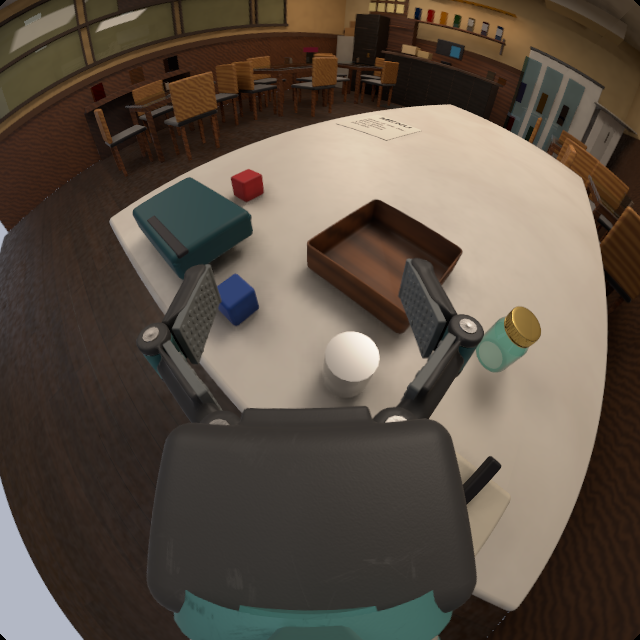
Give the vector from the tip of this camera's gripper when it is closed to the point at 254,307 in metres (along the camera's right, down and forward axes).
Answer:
(-0.082, 0.005, 0.219)

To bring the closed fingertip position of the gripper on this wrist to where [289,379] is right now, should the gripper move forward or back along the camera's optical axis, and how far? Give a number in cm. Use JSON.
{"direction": "forward", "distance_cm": 18.2}

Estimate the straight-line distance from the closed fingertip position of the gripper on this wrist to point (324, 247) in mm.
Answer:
295

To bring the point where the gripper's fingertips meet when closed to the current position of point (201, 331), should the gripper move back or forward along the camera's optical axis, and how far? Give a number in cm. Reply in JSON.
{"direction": "back", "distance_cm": 2.1}

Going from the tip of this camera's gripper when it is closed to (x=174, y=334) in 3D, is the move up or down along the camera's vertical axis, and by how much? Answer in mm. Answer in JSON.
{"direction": "down", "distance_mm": 27}

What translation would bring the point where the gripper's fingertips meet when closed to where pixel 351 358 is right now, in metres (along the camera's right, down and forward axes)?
(0.038, 0.060, 0.134)

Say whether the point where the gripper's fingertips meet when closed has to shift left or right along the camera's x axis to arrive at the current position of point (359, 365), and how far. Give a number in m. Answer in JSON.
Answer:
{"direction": "right", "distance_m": 0.045}

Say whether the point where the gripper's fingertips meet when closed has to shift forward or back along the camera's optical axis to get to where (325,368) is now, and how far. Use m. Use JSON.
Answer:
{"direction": "forward", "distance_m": 0.145}

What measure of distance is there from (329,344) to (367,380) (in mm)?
54

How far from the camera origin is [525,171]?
2.539 ft

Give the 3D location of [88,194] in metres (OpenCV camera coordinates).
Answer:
(-2.614, -1.417, 2.018)

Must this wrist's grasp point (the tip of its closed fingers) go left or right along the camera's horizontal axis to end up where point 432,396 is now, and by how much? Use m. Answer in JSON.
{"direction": "right", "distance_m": 0.043}

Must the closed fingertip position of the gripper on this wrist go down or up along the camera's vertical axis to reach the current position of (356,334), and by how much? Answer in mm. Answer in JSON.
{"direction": "down", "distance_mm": 37}

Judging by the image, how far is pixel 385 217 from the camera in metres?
0.454

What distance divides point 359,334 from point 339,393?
0.235ft

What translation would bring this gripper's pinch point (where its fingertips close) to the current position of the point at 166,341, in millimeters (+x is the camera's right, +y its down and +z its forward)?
(-52, 29, -44)

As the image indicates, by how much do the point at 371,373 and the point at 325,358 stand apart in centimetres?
4.8

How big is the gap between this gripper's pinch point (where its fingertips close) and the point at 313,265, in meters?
0.263

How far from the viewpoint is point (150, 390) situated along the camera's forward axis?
3.321ft

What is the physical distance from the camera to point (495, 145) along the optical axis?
904 millimetres
